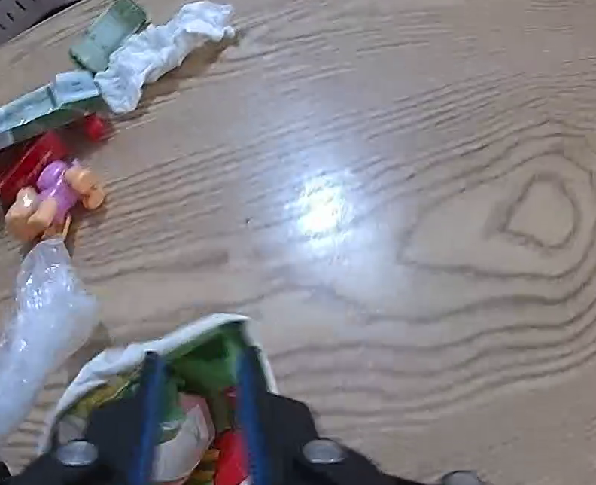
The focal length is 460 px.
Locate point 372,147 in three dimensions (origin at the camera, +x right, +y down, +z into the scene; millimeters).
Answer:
(39, -48, 233)

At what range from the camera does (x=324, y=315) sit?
0.20m

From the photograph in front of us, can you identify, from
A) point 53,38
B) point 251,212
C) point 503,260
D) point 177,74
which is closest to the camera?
point 503,260

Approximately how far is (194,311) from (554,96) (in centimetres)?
22.9

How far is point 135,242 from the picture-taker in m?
0.23

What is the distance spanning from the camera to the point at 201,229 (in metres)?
0.23

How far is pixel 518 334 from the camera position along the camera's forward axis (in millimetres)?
174

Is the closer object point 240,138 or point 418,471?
point 418,471

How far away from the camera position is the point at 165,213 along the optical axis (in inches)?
9.46

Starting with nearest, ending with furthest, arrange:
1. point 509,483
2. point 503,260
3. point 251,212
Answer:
1. point 509,483
2. point 503,260
3. point 251,212

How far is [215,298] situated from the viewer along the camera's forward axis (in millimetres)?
210

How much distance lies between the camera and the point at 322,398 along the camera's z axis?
0.584ft

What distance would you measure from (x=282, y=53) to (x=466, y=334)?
0.676 feet

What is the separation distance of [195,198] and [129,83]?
10.7cm

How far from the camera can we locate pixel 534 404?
0.520 ft

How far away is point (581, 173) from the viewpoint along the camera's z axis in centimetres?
20.0

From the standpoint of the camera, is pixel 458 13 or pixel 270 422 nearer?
pixel 270 422

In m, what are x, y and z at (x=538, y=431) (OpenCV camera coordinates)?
(0.098, 0.071, 0.153)

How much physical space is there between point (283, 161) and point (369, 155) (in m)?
0.04

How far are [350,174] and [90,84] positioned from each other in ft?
0.62

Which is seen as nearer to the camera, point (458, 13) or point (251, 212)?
point (251, 212)

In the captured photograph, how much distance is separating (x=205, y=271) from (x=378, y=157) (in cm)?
10.3

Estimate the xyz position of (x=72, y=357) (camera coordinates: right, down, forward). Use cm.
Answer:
(-11.2, 5.9, 20.8)
